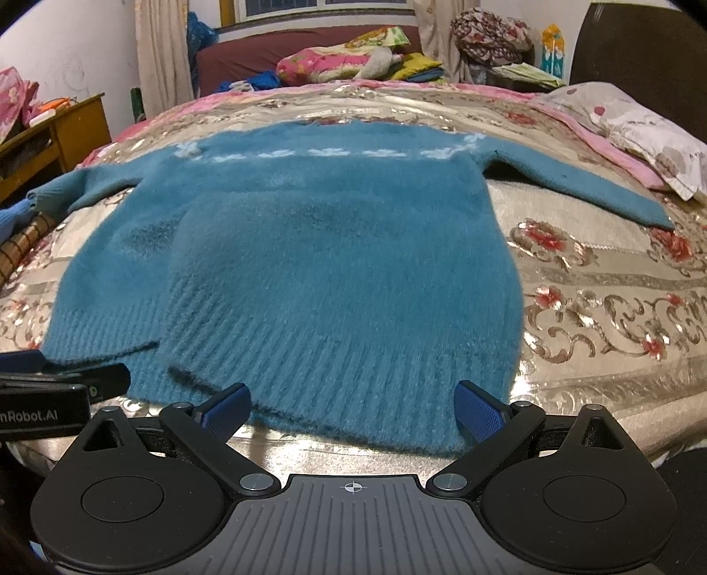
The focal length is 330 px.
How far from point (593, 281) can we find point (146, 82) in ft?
8.795

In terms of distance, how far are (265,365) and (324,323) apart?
4.2 centimetres

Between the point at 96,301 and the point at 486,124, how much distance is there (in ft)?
2.504

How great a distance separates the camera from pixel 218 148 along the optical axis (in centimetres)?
43.3

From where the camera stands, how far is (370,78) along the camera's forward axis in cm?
145.7

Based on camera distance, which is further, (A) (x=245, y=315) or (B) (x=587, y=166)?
(B) (x=587, y=166)

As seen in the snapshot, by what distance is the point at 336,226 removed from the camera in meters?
0.258

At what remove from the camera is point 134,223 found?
0.285 metres

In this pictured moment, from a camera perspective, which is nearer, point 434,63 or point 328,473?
point 328,473

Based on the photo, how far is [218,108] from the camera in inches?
33.46

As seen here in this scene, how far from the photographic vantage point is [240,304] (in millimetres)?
197

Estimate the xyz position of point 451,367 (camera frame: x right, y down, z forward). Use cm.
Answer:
(5.2, 3.3, 16.9)

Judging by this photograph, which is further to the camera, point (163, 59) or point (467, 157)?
point (163, 59)

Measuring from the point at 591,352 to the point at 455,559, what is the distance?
8.09 inches

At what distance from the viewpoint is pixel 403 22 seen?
159.2 cm

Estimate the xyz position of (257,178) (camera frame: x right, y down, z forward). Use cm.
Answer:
(-10.6, -14.0, 33.4)

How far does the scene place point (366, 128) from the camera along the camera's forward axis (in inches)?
18.91

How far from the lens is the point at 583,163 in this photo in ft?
1.582

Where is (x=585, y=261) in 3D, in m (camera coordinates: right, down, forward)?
(0.217, -0.042, 0.254)

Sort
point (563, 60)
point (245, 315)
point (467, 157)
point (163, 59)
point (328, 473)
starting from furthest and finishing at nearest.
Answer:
point (163, 59) → point (563, 60) → point (467, 157) → point (245, 315) → point (328, 473)

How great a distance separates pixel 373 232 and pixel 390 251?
0.087 feet

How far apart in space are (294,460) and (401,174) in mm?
294

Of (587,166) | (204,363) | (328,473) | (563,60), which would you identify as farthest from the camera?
(563,60)
